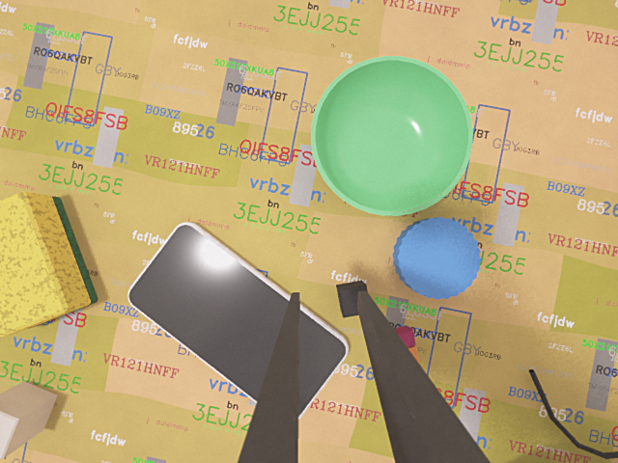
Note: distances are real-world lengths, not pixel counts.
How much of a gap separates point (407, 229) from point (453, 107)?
88 mm

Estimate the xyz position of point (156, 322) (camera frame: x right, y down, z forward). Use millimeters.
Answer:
(-114, 68, 198)

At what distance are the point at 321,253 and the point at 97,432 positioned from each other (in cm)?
22.4

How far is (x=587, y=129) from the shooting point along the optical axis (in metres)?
0.202

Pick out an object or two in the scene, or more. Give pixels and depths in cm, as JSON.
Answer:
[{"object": "cube", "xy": [350, 297], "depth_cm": 18.4}, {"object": "cap", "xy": [436, 258], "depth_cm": 18.9}, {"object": "block", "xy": [22, 415], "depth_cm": 18.2}, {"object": "bowl", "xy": [391, 135], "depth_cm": 20.1}, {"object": "phone", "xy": [230, 313], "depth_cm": 19.7}, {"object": "sponge", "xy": [39, 263], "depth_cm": 18.0}]

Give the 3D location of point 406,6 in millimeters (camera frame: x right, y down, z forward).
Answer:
(76, -176, 207)

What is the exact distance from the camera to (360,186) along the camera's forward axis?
19.8 cm

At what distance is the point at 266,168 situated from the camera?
0.207 metres

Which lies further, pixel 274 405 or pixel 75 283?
pixel 75 283

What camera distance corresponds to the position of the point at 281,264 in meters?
0.205

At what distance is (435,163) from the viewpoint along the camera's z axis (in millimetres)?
192

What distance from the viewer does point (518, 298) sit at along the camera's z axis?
0.201 m

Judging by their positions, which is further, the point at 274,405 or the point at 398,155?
the point at 398,155

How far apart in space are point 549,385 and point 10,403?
0.393m

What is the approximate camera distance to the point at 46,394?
0.203 meters

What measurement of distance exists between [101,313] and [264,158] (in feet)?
0.577

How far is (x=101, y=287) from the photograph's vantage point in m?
0.208
